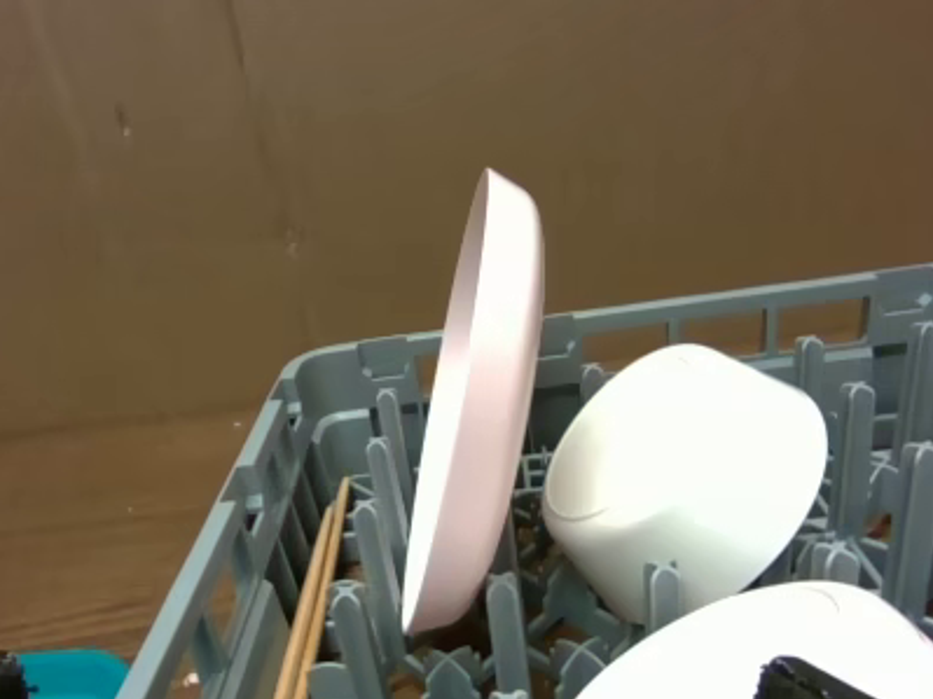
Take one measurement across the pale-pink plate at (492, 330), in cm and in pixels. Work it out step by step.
Real size ≈ 14.7 cm
Edges: (441, 626), (518, 188)
Apparent size = √((518 - 441)² + (626 - 188)²) = 445 px
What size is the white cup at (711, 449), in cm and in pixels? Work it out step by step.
Real size ≈ 10.6 cm
Edges: (585, 576), (780, 381)
Apparent size = √((780 - 585)² + (576 - 381)²) = 276 px
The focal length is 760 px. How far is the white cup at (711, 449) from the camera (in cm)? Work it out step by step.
Distance from the camera = focal length × real size / apparent size = 760 × 10.6 / 276 = 29.2 cm
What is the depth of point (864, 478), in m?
0.353
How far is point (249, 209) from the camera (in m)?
0.591
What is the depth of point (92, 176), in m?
0.587
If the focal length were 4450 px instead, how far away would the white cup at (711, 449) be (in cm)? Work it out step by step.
Distance from the camera = focal length × real size / apparent size = 4450 × 10.6 / 276 = 170.9 cm
